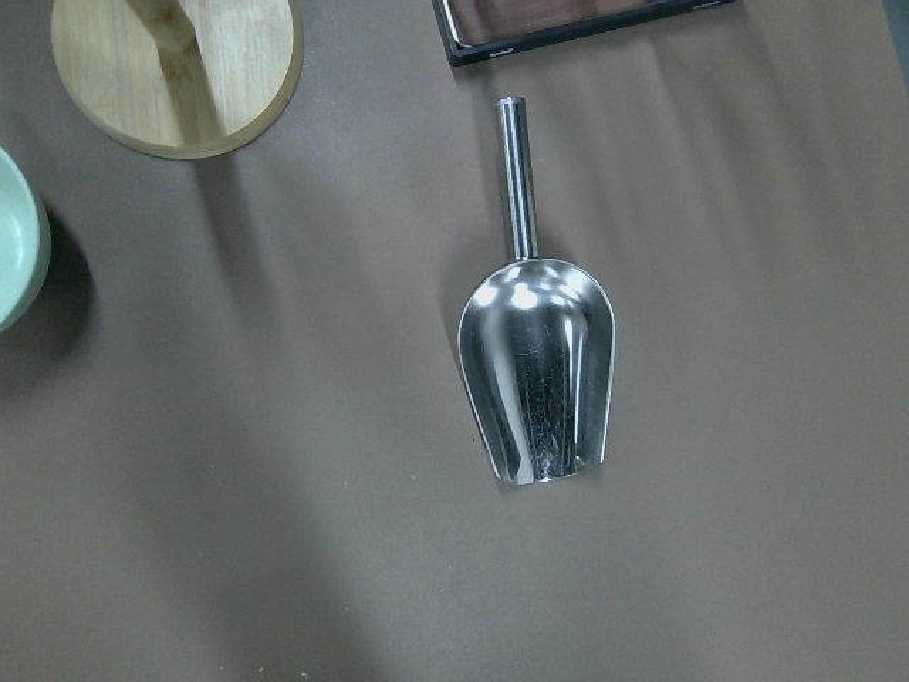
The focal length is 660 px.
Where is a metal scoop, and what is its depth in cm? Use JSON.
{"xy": [537, 326], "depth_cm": 40.2}
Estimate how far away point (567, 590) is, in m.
0.435
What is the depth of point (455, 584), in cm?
42.7
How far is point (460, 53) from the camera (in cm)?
41.9
